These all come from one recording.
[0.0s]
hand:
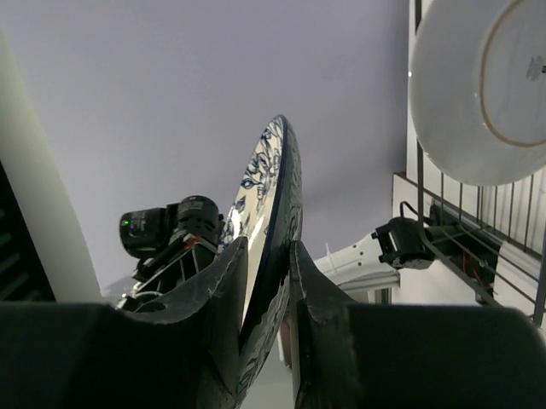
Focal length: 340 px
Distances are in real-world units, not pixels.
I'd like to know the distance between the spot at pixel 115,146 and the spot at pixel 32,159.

117.4cm

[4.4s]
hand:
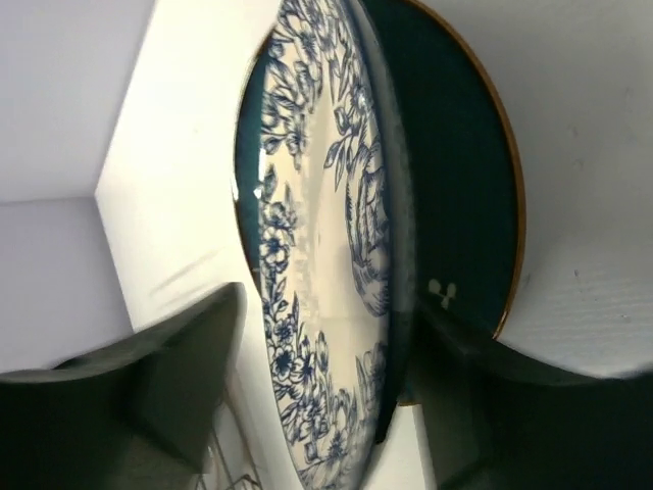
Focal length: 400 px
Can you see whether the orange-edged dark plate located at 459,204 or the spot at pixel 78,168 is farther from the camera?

The spot at pixel 78,168

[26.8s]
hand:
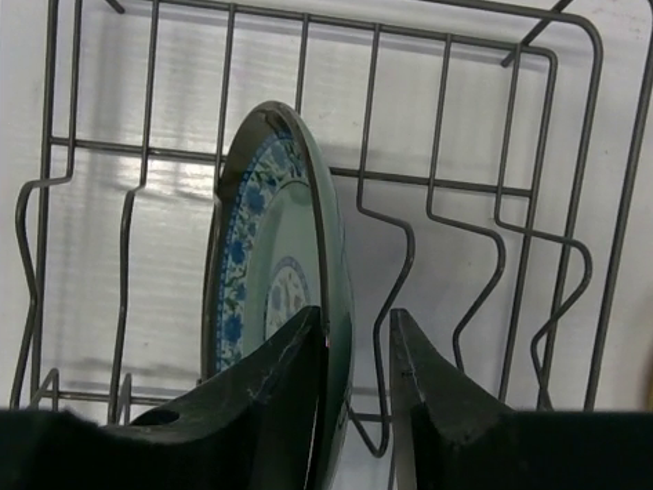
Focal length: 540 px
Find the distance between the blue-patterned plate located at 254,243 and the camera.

22.4cm

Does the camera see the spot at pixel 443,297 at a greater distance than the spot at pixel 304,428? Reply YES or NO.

YES

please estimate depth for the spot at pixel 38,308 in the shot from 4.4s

79.0cm

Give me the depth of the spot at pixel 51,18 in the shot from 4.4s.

39.8cm

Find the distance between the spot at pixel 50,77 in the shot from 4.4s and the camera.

48.0cm

